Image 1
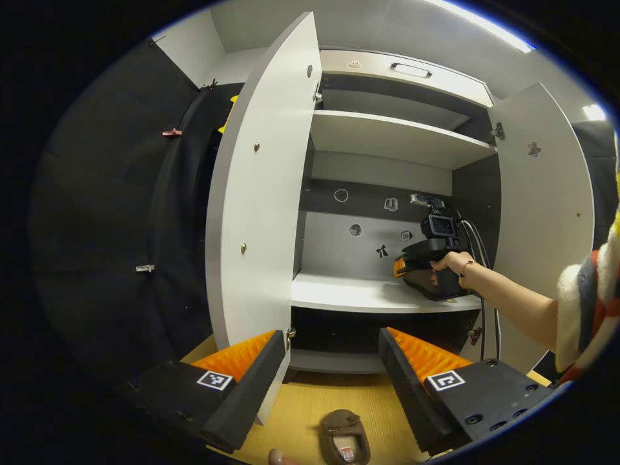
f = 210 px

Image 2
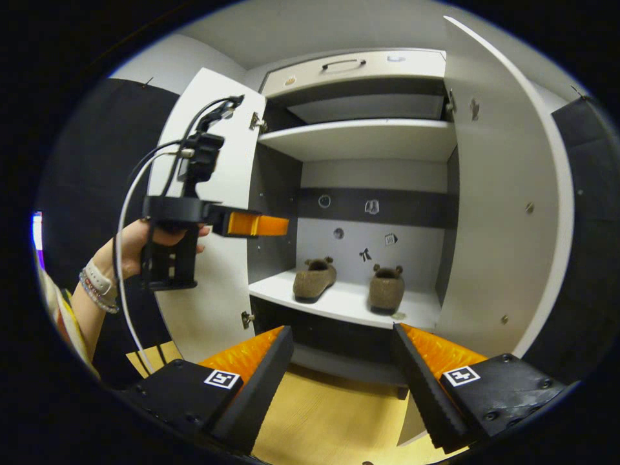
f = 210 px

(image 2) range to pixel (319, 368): 0.410 metres
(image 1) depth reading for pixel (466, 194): 0.522 metres
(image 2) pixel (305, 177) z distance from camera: 0.725 metres
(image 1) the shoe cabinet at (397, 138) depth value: 0.478 metres
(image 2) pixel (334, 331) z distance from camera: 0.592 metres
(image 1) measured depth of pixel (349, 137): 0.536 metres
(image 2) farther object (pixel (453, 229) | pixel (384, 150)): pixel (384, 150)
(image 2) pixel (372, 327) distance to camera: 0.610 metres
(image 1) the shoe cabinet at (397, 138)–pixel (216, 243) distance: 0.545 metres
